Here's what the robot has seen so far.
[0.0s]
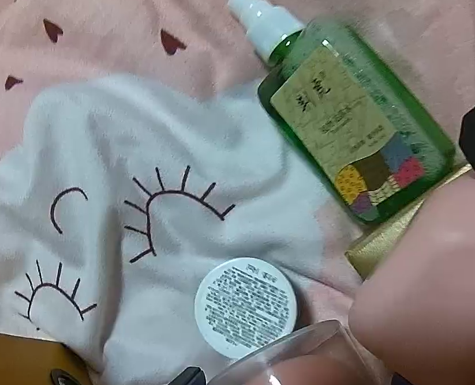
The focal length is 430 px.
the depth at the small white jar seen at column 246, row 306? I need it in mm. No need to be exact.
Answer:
153 mm.
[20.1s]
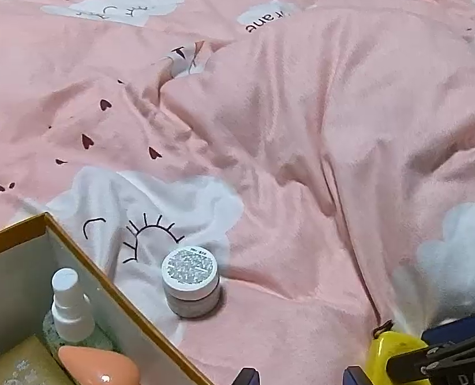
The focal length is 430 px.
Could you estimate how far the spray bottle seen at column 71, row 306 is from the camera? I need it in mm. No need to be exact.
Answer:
198 mm.
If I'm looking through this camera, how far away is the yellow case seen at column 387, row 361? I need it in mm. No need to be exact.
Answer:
240 mm.
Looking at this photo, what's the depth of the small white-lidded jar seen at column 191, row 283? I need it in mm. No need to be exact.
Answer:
284 mm.
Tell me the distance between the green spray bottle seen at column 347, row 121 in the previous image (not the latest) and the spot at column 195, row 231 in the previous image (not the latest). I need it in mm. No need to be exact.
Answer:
77 mm.
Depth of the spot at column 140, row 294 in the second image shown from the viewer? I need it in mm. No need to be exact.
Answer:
305 mm.
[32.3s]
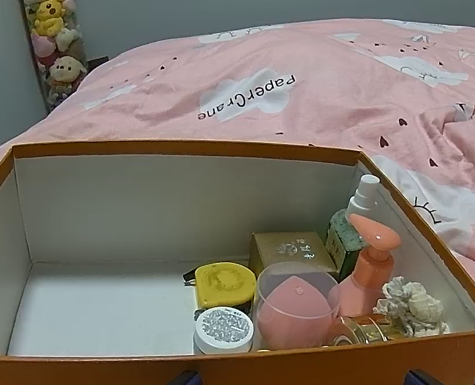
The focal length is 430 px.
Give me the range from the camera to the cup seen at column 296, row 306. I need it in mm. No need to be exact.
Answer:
276 mm.
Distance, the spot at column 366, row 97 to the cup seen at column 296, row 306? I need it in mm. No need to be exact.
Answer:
453 mm.
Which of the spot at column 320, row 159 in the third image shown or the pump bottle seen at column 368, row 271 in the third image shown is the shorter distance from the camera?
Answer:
The pump bottle seen at column 368, row 271 in the third image shown.
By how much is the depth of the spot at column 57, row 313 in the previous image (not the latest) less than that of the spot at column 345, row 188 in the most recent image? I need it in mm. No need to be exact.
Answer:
173 mm.
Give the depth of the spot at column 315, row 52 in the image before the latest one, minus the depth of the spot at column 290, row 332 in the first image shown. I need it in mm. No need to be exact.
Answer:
218 mm.
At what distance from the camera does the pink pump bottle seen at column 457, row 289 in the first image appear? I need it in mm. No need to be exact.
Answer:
78 mm.
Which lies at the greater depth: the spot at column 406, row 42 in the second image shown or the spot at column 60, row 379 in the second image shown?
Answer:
The spot at column 406, row 42 in the second image shown.
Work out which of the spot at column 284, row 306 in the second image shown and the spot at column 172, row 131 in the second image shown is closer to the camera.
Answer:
The spot at column 284, row 306 in the second image shown.
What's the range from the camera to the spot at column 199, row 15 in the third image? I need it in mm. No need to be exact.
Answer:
2079 mm.
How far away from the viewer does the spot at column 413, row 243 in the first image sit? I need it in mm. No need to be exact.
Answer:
88 mm.
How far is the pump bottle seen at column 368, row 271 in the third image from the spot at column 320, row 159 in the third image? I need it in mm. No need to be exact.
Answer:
117 mm.
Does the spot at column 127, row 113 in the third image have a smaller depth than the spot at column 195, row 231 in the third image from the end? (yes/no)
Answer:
No.
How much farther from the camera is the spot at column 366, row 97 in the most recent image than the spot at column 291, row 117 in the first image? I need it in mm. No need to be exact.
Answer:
467 mm.
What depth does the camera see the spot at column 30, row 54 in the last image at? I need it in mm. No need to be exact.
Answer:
2019 mm.
